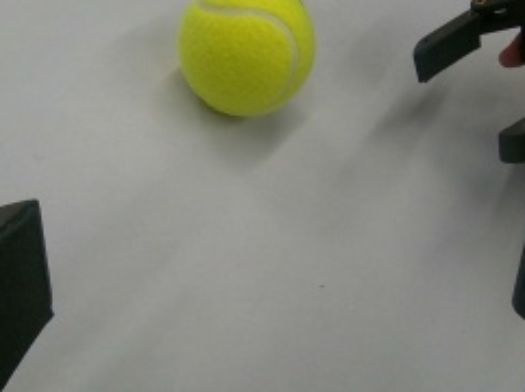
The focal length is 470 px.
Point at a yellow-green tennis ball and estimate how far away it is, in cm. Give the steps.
Position in the image: (245, 29)
Edges: (179, 44), (314, 44)
Apparent size = 314 − 179 = 135 px
True size ≈ 6.2 cm
Depth = focal length × true size / apparent size = 470 × 6.2 / 135 = 21.6 cm
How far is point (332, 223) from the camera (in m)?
0.243
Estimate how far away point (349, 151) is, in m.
0.273
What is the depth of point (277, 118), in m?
0.265
